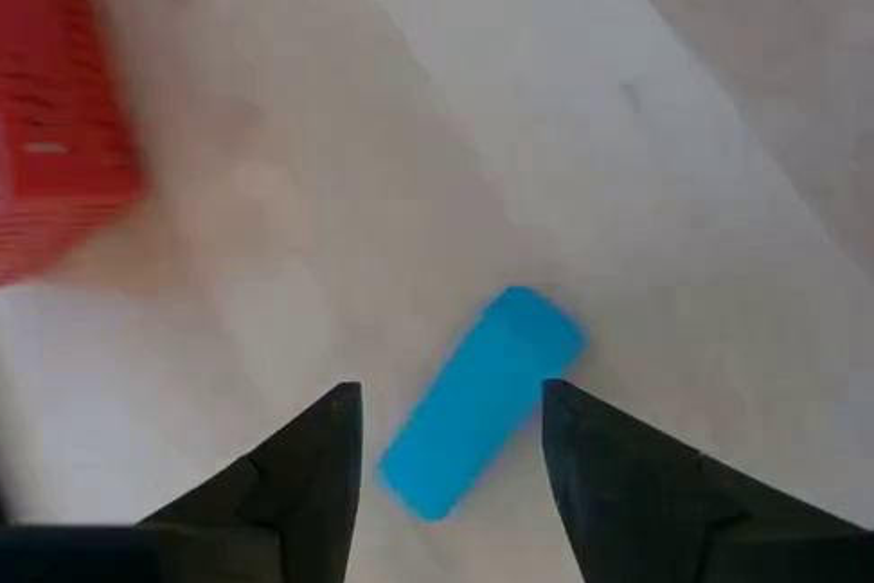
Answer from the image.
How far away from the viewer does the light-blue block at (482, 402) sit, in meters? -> approx. 0.129 meters
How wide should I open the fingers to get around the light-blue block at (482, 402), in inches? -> approx. 0.8 inches
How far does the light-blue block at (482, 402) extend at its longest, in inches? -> approx. 2.3 inches
